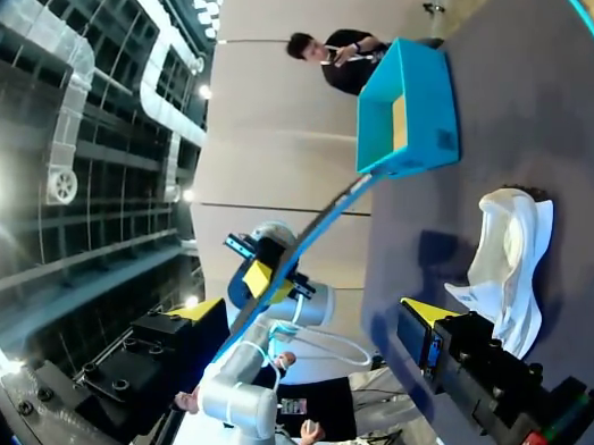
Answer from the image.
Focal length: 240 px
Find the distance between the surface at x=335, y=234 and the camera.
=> That's 1.823 metres.
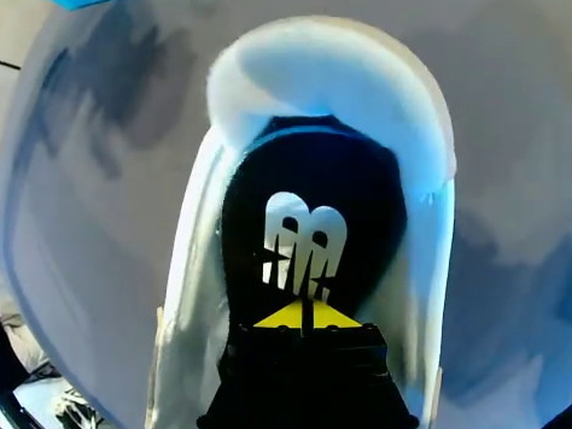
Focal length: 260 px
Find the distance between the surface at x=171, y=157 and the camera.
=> That's 0.166 metres.
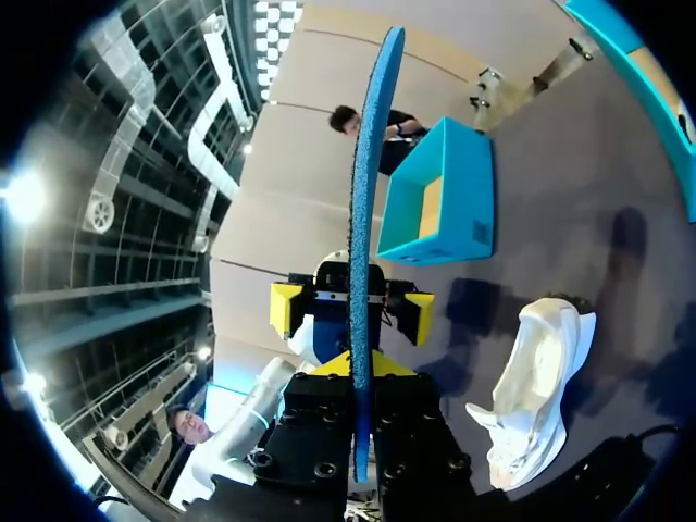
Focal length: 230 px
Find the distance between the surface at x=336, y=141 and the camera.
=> That's 1.706 metres.
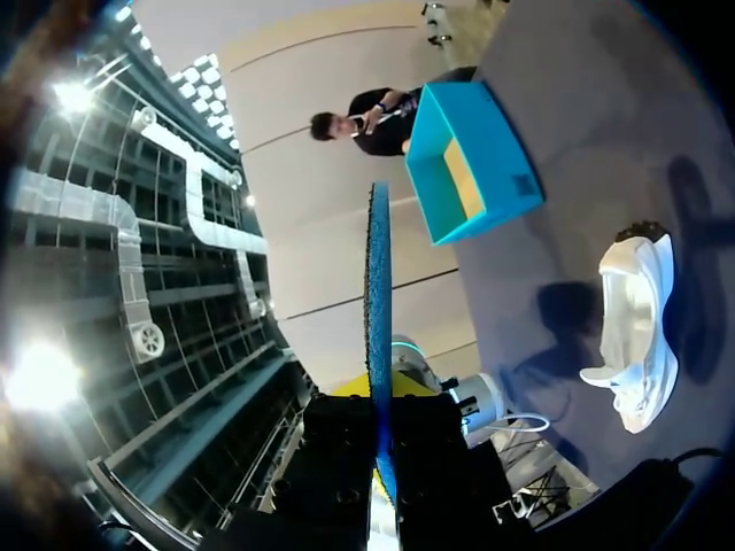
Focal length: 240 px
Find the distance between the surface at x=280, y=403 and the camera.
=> That's 5.827 metres.
